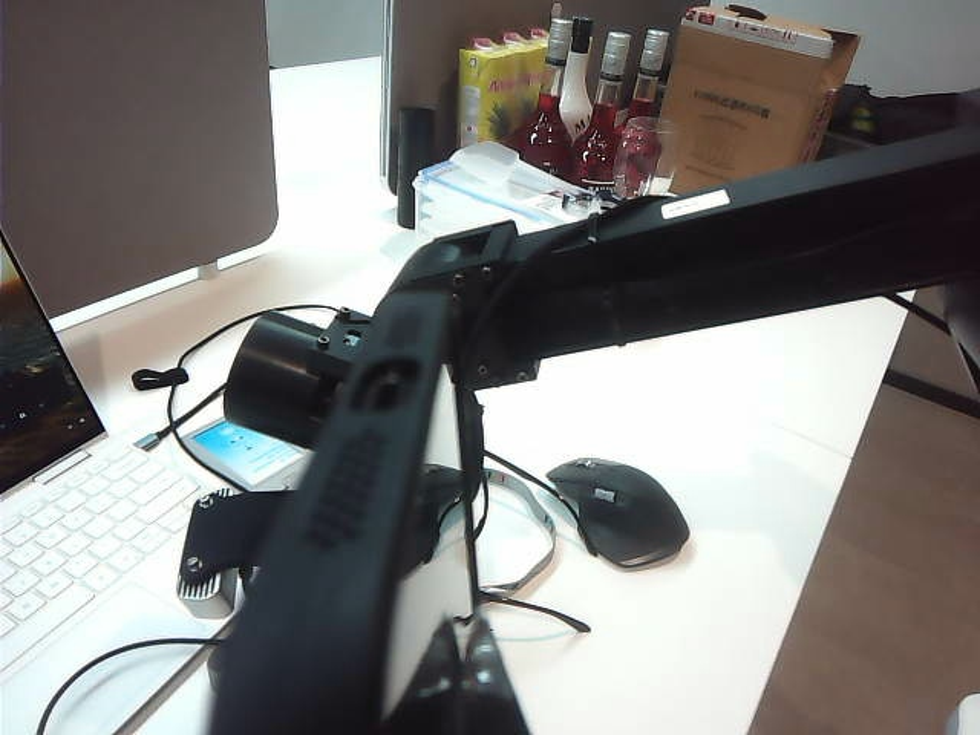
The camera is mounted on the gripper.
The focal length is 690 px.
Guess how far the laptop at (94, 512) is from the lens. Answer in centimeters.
~50.8 cm
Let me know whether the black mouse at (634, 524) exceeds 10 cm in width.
no
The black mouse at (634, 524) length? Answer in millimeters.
~99 mm
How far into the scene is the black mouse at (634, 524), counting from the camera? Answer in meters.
~0.537 m
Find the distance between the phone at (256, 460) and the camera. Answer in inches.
~22.7 in
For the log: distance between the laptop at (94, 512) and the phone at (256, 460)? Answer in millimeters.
~119 mm
